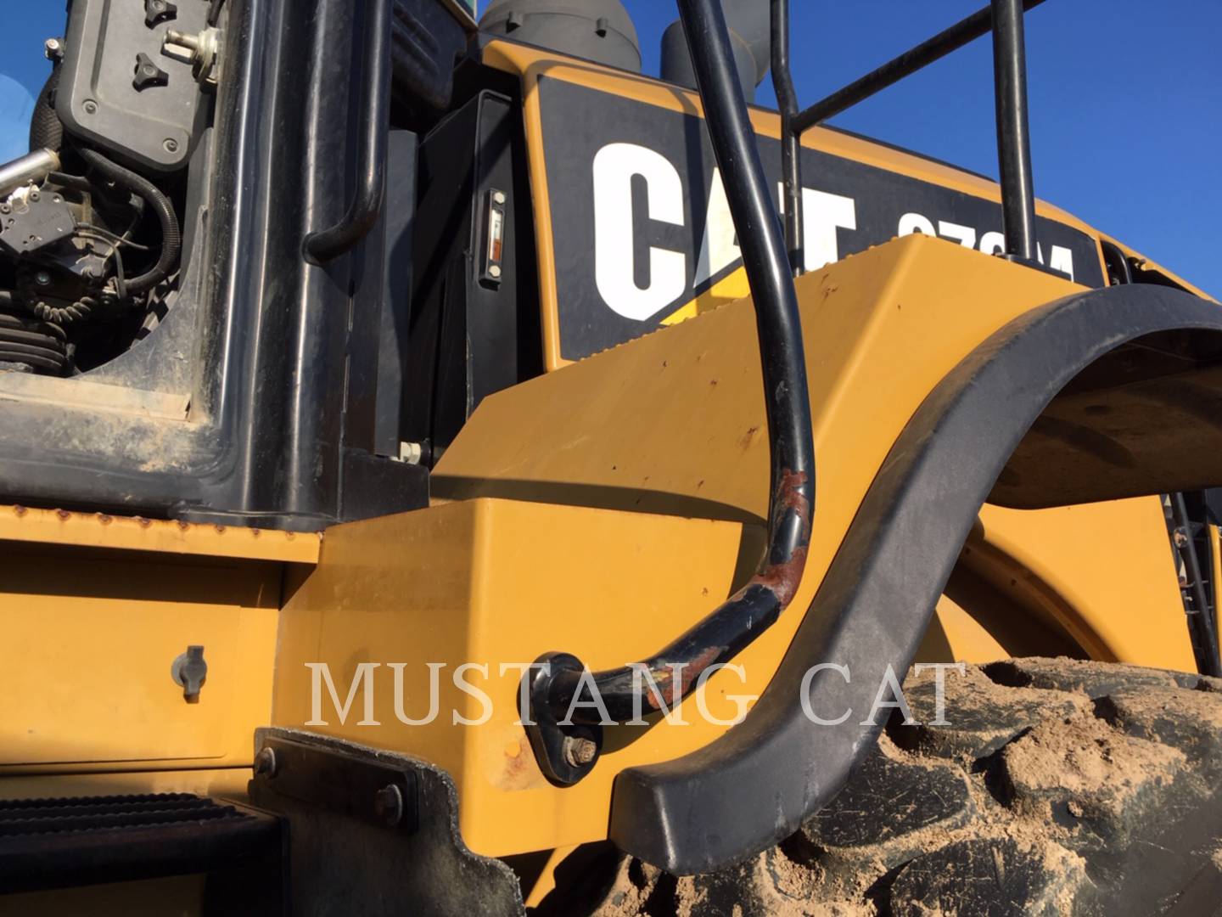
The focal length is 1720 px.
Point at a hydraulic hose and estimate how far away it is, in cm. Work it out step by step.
Pixel: (158, 208)
Edges: (94, 149), (169, 275)
Size in pixels = sqrt((169 - 94)^2 + (275 - 149)^2) = 147 px
Physical size: about 15.1 cm
Depth = focal length * physical size / size in pixels = 1720 * 15.1 / 147 = 176.7 cm
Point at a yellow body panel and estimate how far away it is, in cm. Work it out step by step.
Pixel: (641, 542)
Edges: (274, 719), (1068, 291)
Size in pixels = sqrt((1068 - 274)^2 + (719 - 291)^2) = 902 px
Physical size: about 87.4 cm
Depth = focal length * physical size / size in pixels = 1720 * 87.4 / 902 = 166.7 cm
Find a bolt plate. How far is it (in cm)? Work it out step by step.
Pixel: (339, 781)
Edges: (260, 750), (418, 805)
Size in pixels = sqrt((418 - 260)^2 + (805 - 750)^2) = 167 px
Physical size: about 15.0 cm
Depth = focal length * physical size / size in pixels = 1720 * 15.0 / 167 = 154.5 cm
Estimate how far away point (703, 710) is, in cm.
156.4
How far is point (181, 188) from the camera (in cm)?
181.7
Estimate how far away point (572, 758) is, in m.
1.451
